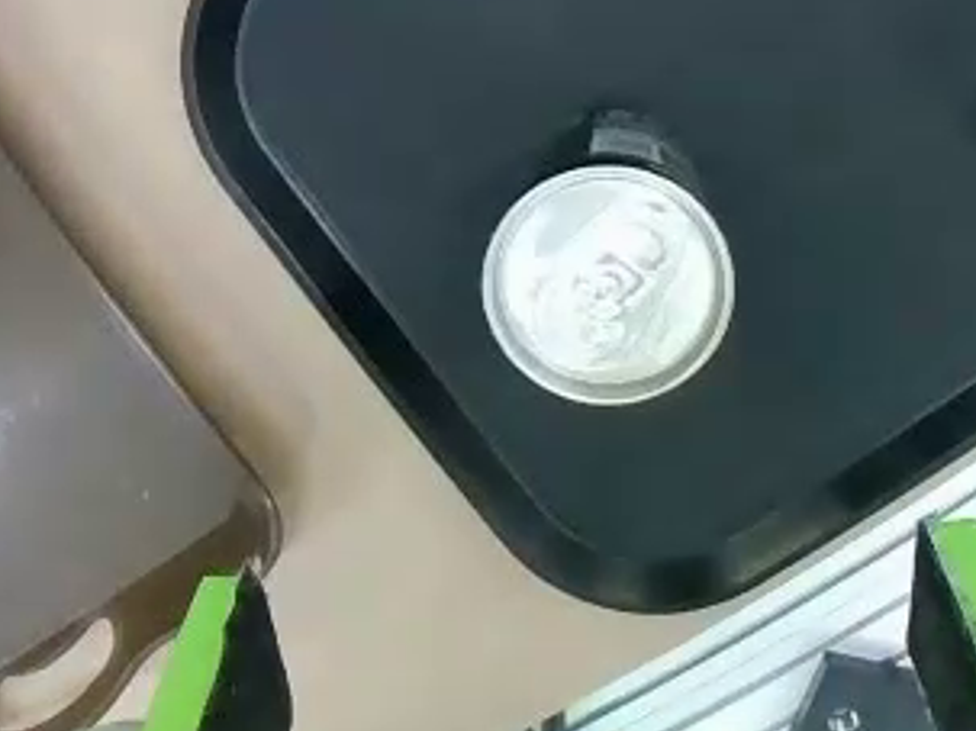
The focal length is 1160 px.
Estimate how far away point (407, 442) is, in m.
0.39
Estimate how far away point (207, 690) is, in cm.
11.0
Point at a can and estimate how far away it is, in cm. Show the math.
Pixel: (603, 281)
Edge pixels: (498, 340), (720, 229)
Apparent size = sqrt((720 - 498)**2 + (340 - 229)**2) = 248 px
True size ~ 5.5 cm
Depth = focal length * true size / apparent size = 1160 * 5.5 / 248 = 25.7 cm
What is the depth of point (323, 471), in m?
0.39
